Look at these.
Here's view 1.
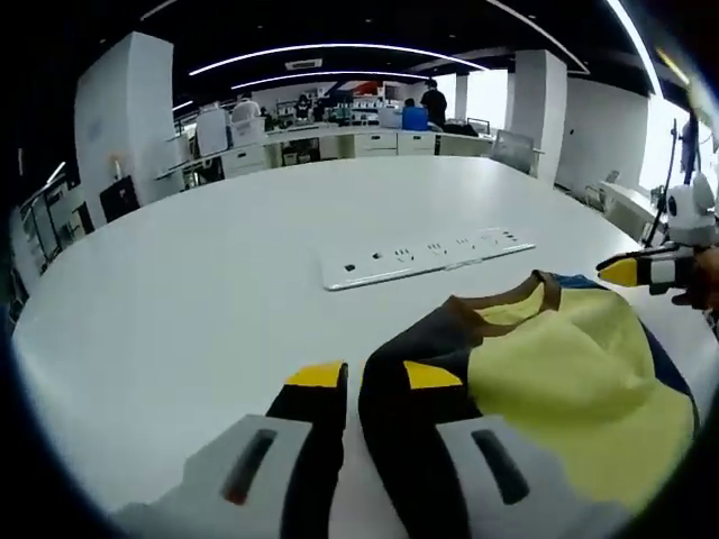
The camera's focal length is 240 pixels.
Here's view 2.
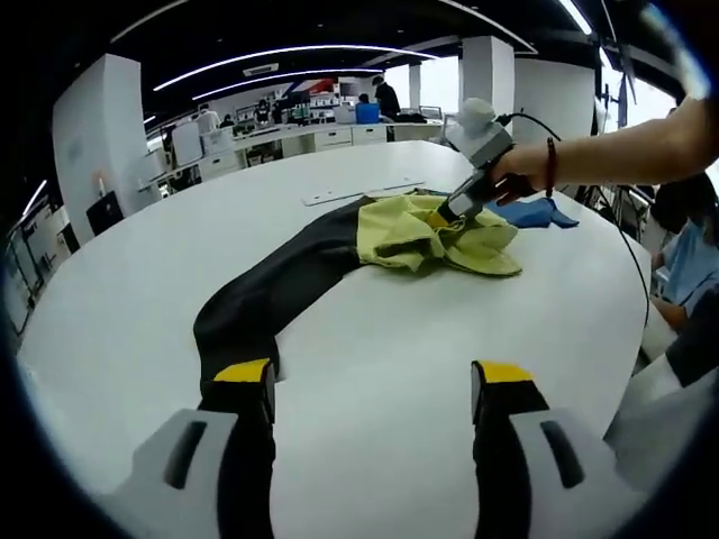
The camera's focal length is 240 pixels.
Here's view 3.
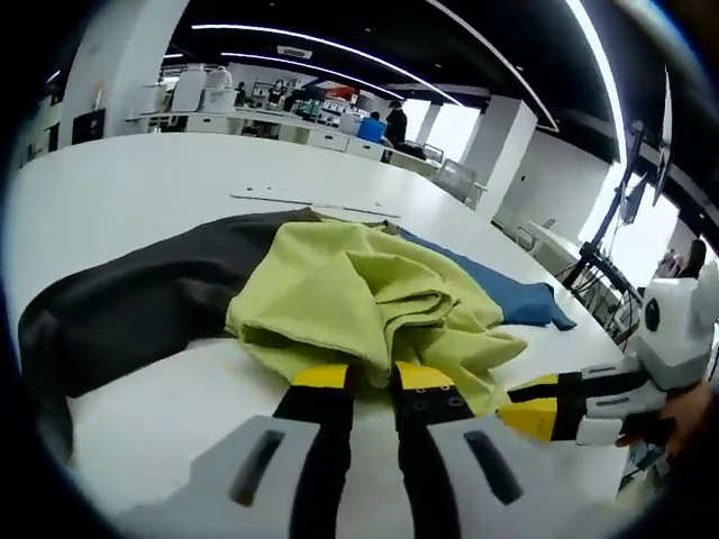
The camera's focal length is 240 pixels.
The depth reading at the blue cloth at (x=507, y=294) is 0.304 m.
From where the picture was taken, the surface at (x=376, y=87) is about 5.253 m away.
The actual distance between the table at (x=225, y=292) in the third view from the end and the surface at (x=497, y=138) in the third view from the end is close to 3.000 m.
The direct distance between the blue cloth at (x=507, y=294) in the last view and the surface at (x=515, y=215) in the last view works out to 5.015 m.
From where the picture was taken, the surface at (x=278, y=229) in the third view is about 0.229 m away.
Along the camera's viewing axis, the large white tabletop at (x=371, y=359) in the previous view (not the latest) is 0.194 m out.
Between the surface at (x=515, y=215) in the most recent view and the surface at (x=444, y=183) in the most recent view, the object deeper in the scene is the surface at (x=515, y=215) in the most recent view.
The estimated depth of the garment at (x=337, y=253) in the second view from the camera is 0.311 m.
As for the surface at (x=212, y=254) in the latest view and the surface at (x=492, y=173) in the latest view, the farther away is the surface at (x=492, y=173) in the latest view.
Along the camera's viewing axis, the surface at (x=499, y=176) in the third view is 3.775 m out.
